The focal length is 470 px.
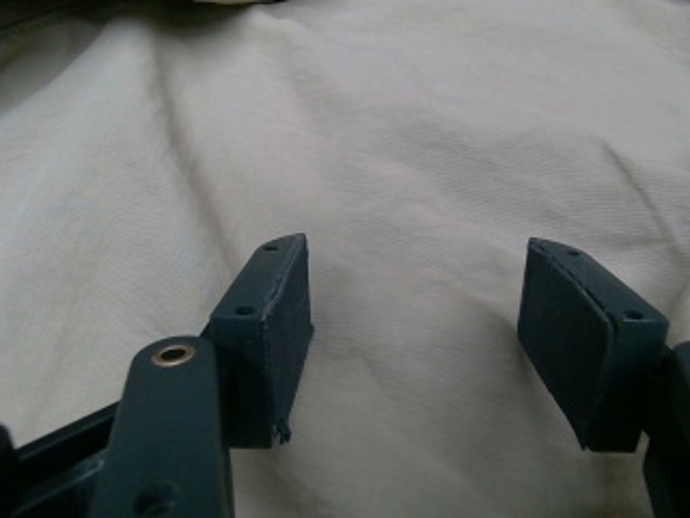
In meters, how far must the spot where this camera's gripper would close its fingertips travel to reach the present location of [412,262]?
0.04

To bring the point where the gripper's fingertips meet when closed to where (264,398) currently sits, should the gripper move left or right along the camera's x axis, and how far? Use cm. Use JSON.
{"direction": "left", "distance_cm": 3.0}

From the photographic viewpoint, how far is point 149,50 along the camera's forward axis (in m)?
0.20

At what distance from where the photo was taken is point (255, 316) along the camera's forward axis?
0.07 m

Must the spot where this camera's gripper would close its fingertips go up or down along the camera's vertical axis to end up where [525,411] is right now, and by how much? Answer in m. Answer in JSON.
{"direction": "down", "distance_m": 0.033}

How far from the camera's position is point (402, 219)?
155mm

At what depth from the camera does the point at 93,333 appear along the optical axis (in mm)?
152

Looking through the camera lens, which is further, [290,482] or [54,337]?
[54,337]

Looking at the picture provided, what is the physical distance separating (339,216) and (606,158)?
0.308ft

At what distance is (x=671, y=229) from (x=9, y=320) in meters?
0.21

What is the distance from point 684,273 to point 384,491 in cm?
11.3

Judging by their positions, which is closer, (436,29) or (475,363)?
(475,363)

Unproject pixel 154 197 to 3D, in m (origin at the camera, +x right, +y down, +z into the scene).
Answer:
(-0.067, -0.022, 0.171)

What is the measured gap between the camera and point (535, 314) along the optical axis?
0.325 ft

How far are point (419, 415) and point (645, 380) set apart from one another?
0.232ft

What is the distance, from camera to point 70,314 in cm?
15.6

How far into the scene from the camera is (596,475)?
9.8cm

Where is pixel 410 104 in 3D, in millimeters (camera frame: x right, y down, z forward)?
(25, -58, 174)

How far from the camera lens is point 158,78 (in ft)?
0.64

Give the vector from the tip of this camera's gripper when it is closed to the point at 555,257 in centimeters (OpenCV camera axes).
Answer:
(2.6, -0.7, -1.9)

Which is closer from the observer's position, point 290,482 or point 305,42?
point 290,482

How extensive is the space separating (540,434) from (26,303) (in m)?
0.16

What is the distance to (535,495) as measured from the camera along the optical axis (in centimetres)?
11.9

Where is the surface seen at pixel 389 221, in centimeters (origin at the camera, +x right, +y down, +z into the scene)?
(1.5, -1.3, 15.6)

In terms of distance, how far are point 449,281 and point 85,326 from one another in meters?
0.12
